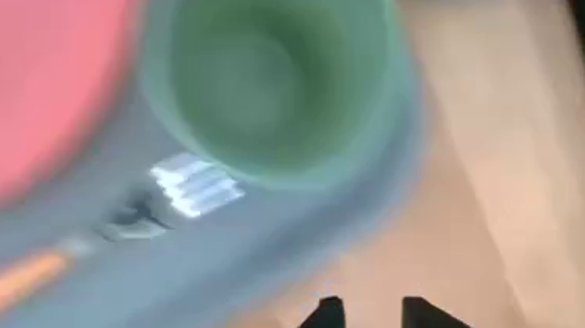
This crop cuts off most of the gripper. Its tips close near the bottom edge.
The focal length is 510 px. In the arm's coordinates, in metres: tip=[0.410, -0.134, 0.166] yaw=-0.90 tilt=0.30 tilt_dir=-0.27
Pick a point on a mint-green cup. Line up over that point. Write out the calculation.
Mint-green cup: pixel (274, 66)
Where the gripper would land: (265, 214)
Error right in the picture ≈ 0.005 m
Error up in the picture ≈ 0.075 m
Picture right, in the arm's axes = (cos(yaw), sin(yaw)) = (cos(-0.90), sin(-0.90)) = (0.622, -0.783)
Picture up, in the arm's axes = (-sin(yaw), cos(yaw)) = (0.783, 0.622)
Move = error right × picture right + error up × picture up = 0.005 × (0.622, -0.783) + 0.075 × (0.783, 0.622) = (0.062, 0.043) m
Target = tip + move = (0.410, -0.134) + (0.062, 0.043) = (0.472, -0.091) m
Distance to move = √(0.062² + 0.043²) = 0.075 m
Lined up to begin with (within 0.02 m)? 0.075 ≥ 0.02, so no
